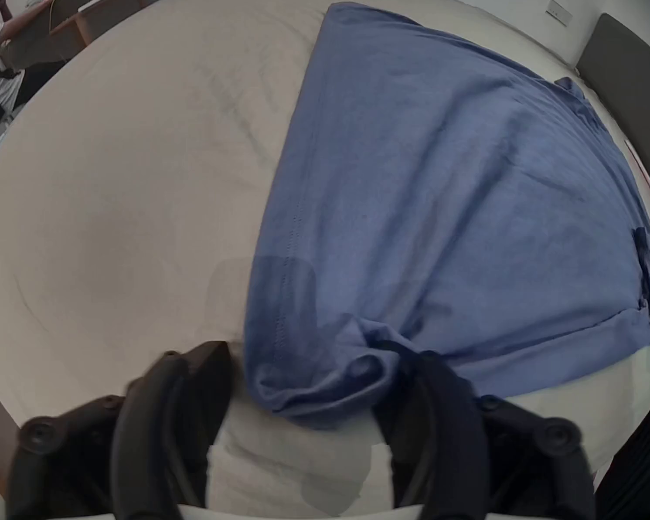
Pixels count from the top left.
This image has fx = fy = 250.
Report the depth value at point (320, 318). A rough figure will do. Looks like 14 centimeters.
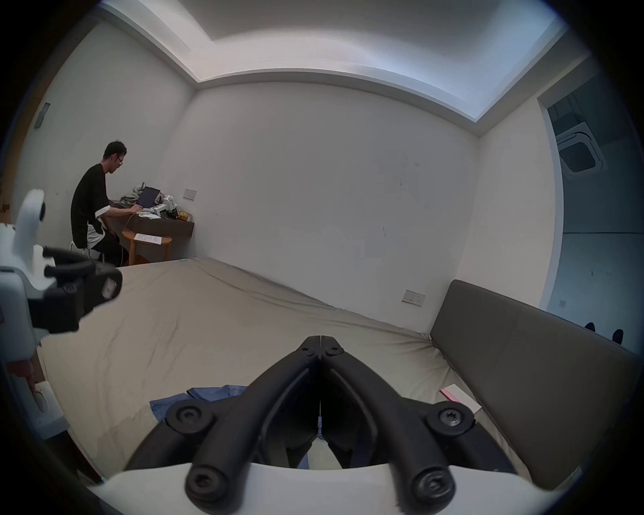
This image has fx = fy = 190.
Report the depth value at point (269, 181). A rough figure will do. Looks like 142 centimeters.
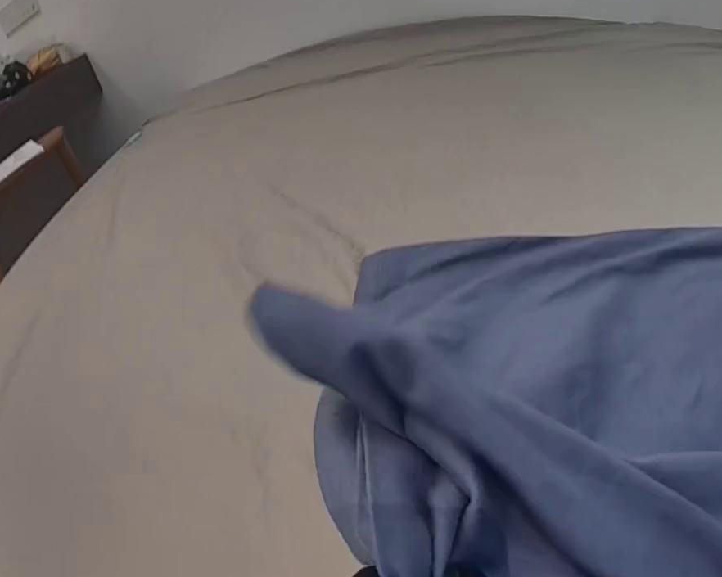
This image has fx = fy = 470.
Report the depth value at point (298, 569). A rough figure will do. Looks like 21 centimeters.
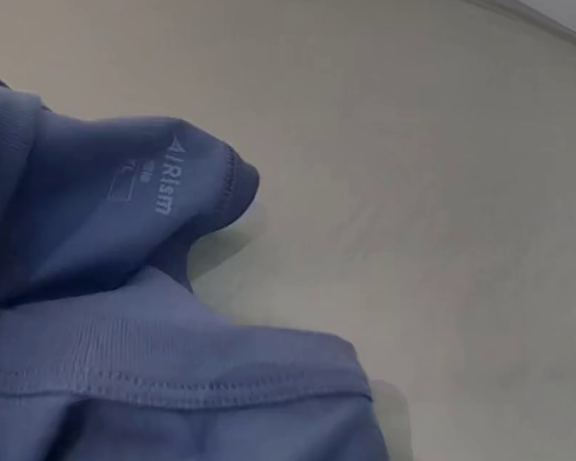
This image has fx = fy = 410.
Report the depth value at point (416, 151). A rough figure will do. Looks like 23 centimeters.
